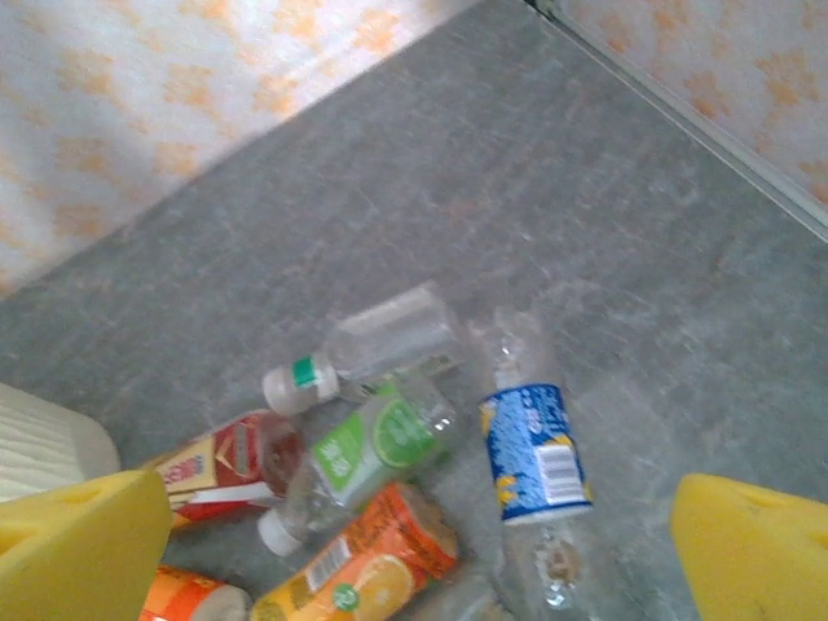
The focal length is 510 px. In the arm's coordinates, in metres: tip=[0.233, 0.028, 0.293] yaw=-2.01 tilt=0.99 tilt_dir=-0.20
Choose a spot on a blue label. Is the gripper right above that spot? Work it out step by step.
Blue label: at (533, 452)
Spot straight below the gripper: (566, 552)
Offset right in the picture ≈ -0.006 m
Offset up in the picture ≈ 0.053 m
Picture right, in the arm's axes = (cos(yaw), sin(yaw)) = (cos(-2.01), sin(-2.01)) = (-0.425, -0.905)
Picture up, in the arm's axes = (-sin(yaw), cos(yaw)) = (0.905, -0.425)
Move = offset right × picture right + offset up × picture up = -0.006 × (-0.425, -0.905) + 0.053 × (0.905, -0.425) = (0.051, -0.017) m
Target = tip + move = (0.233, 0.028) + (0.051, -0.017) = (0.284, 0.011) m
Length of the move = √(0.051² + (-0.017)²) = 0.054 m
Lined up (within 0.02 m)? 0.054 ≥ 0.02, so no
